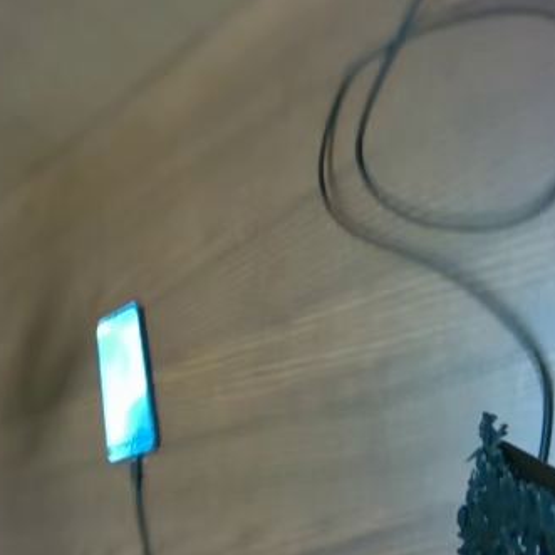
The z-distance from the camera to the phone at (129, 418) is 58.0 cm.
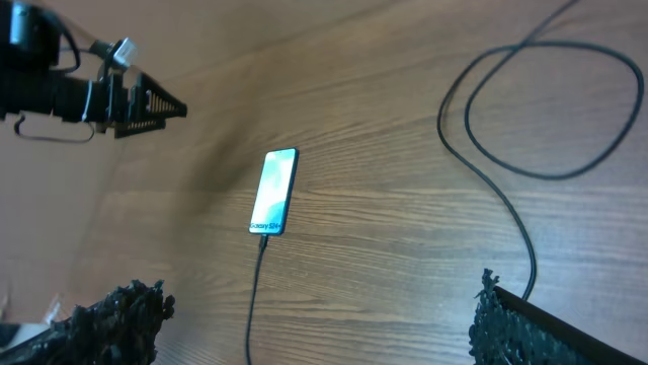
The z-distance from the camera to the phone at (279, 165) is 60.5 cm.
